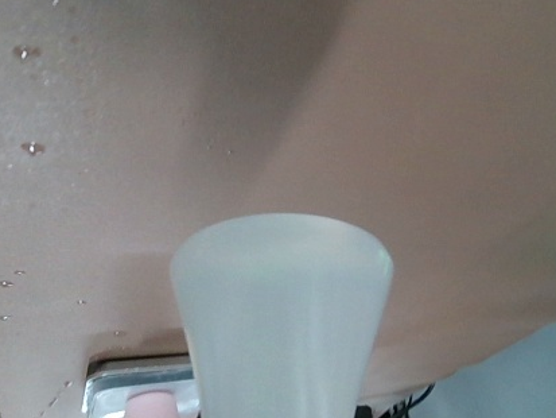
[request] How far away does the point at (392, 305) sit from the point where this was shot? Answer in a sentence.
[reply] The picture puts the point at (392, 305) at a depth of 63.4cm.
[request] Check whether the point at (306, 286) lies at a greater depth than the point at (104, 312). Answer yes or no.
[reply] no
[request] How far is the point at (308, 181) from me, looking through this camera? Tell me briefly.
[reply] The point at (308, 181) appears at a camera distance of 37.7cm.
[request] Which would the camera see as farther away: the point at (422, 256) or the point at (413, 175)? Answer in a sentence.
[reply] Comparing how far the point at (422, 256) and the point at (413, 175) are from the camera, the farther is the point at (422, 256).
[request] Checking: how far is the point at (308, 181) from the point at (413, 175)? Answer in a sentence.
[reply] The direct distance between the point at (308, 181) and the point at (413, 175) works out to 8.5cm.
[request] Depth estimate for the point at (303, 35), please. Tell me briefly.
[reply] The point at (303, 35) is at a depth of 26.9cm.
